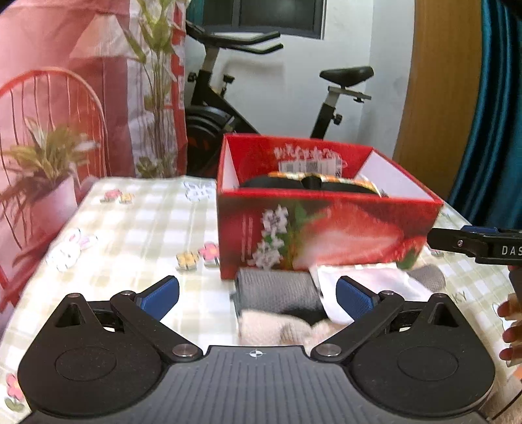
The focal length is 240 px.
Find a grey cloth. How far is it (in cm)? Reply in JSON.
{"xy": [276, 292], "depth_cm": 26.1}
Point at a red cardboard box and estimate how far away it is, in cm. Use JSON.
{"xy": [267, 228], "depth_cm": 26.9}
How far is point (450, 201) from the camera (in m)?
0.77
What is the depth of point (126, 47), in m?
0.48
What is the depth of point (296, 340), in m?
0.19
